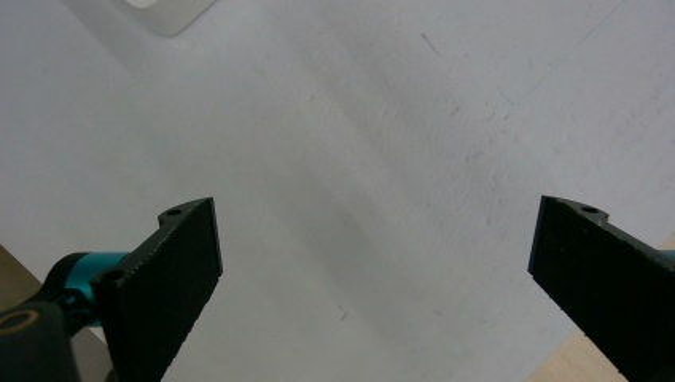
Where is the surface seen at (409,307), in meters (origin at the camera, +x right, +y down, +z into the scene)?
(0.040, 0.064, 0.189)

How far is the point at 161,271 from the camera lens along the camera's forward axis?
0.071m

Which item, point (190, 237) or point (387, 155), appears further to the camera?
point (387, 155)

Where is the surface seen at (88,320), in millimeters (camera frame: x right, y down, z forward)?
(-47, 25, 65)

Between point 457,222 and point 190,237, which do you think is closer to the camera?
point 190,237

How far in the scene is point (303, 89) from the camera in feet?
0.604

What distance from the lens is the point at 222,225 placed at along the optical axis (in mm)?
182

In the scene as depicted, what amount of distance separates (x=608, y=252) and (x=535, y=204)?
134 mm

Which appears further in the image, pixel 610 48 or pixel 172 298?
pixel 610 48

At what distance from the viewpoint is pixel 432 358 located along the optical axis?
19.0cm

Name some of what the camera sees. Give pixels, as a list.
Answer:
- power strip (167,13)

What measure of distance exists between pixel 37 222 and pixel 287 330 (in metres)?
0.140

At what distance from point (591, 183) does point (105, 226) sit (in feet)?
0.874

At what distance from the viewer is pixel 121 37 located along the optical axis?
0.582 ft

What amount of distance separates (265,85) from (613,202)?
20.7cm

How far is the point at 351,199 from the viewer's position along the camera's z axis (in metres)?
0.187

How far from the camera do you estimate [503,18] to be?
19.2 cm

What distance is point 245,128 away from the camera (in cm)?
18.2
